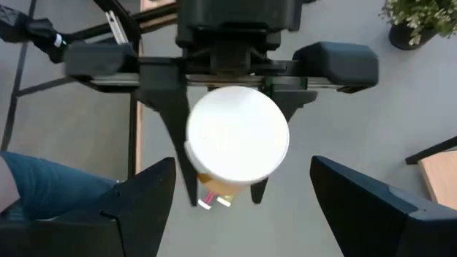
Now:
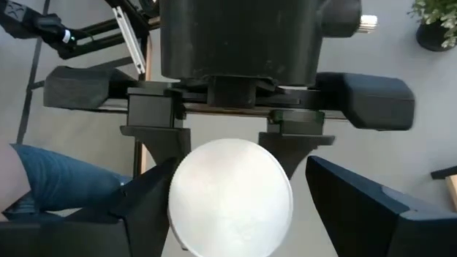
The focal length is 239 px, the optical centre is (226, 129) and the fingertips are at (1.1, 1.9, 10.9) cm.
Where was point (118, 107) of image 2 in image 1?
[128, 80]
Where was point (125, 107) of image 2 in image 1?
[135, 80]
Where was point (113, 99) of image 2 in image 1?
[124, 73]
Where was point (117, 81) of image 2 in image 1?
[128, 55]
